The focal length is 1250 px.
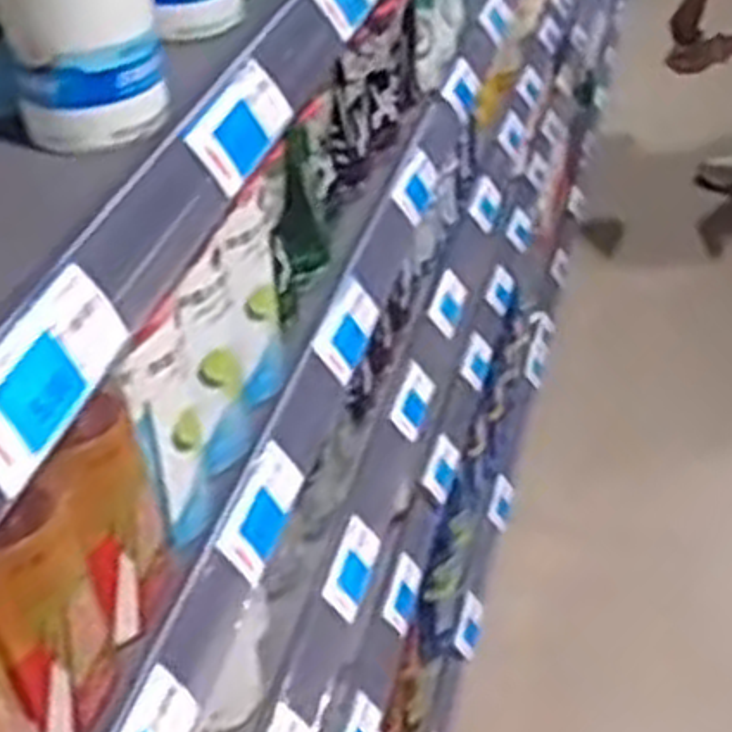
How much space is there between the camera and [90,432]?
64.1 cm

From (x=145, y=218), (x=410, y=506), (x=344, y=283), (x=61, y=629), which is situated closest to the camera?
(x=145, y=218)

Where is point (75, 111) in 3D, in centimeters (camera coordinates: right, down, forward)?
(-13.3, -11.7, 57.6)

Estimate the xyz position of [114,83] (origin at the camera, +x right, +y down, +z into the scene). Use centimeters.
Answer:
(-11.4, -12.9, 56.9)

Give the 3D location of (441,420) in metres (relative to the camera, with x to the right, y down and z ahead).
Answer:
(0.101, 0.071, 1.680)

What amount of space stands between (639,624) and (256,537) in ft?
3.490

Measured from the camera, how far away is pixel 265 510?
0.829 metres

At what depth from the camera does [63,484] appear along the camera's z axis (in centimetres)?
62.4

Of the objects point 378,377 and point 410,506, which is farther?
point 410,506

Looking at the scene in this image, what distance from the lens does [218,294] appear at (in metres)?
0.763

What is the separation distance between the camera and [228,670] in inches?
38.91

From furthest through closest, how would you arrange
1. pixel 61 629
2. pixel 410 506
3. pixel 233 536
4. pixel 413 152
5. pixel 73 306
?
pixel 410 506 > pixel 413 152 > pixel 233 536 > pixel 61 629 > pixel 73 306

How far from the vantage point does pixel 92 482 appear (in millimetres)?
641

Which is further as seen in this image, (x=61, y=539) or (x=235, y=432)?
(x=235, y=432)

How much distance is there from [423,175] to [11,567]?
690 millimetres

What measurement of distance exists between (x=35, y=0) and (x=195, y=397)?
0.273 metres

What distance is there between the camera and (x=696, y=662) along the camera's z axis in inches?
69.10

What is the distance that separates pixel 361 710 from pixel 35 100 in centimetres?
91.5

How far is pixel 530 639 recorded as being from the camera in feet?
5.630

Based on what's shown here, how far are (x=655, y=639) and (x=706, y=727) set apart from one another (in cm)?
14.1

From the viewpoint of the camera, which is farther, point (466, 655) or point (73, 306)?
point (466, 655)

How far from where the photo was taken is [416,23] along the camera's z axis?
1.185 metres

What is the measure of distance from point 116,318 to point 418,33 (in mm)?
752
